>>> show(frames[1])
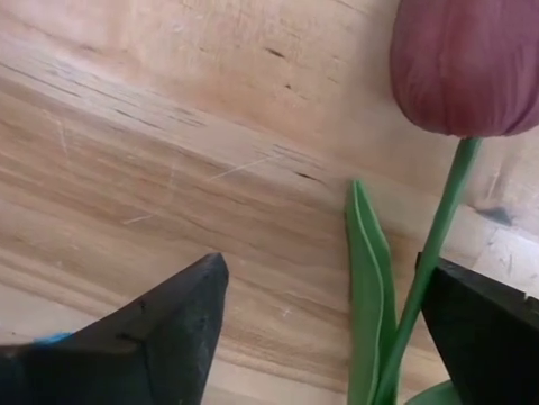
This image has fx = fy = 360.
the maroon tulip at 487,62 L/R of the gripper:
right
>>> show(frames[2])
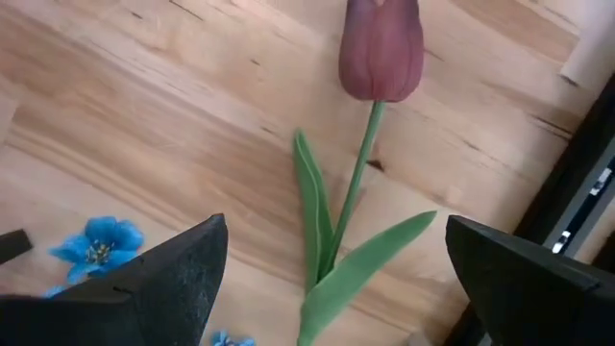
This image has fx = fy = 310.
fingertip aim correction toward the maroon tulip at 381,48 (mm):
16 to the right; 59 up
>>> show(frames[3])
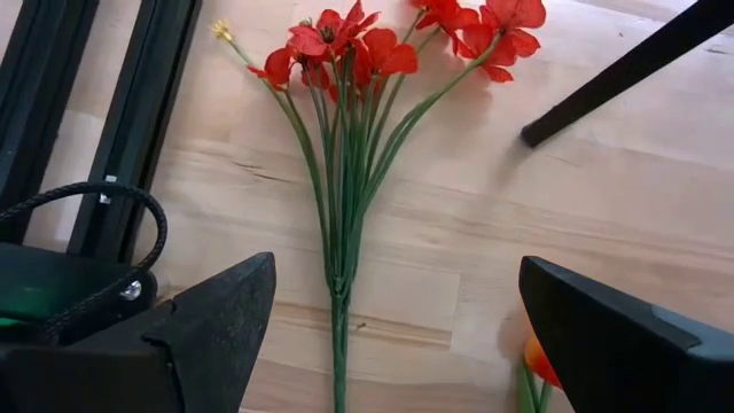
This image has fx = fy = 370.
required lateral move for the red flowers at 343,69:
left
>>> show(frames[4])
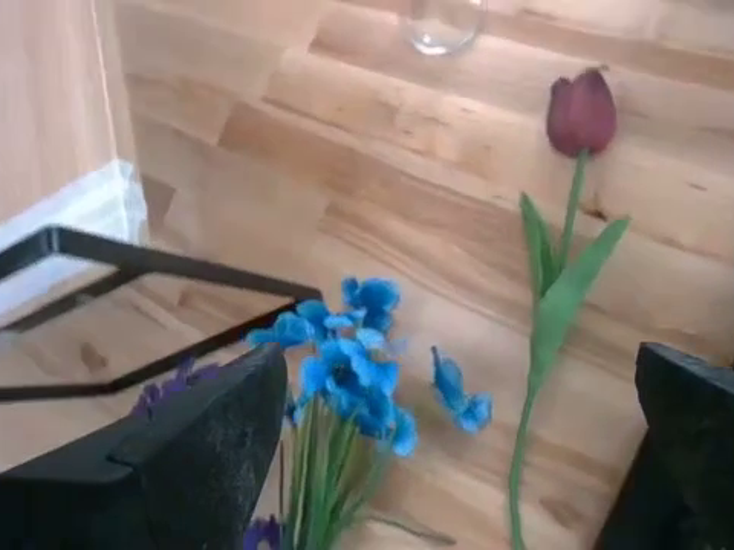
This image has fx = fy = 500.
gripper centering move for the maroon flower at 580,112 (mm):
72 to the right; 45 up
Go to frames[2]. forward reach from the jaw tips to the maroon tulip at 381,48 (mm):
38
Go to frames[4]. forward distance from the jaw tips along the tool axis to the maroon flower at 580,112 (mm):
180
